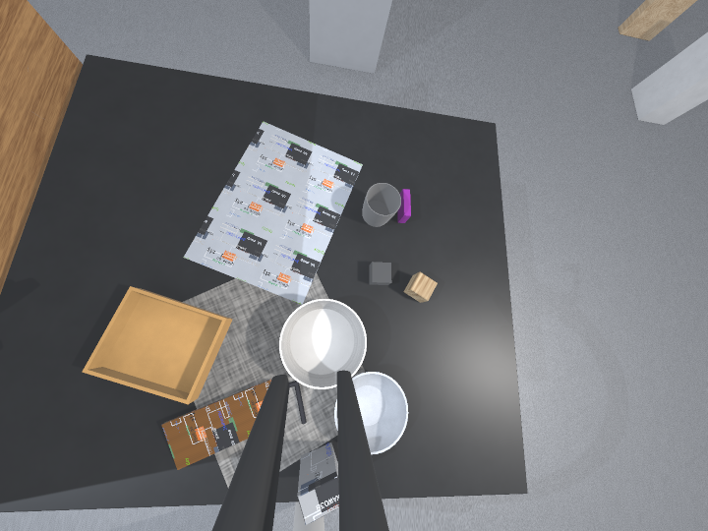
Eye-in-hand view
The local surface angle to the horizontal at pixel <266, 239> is 0°.
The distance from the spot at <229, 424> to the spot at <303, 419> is 10.7 cm.
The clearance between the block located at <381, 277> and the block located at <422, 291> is 3.1 cm.
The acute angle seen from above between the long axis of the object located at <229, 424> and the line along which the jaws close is 17°.
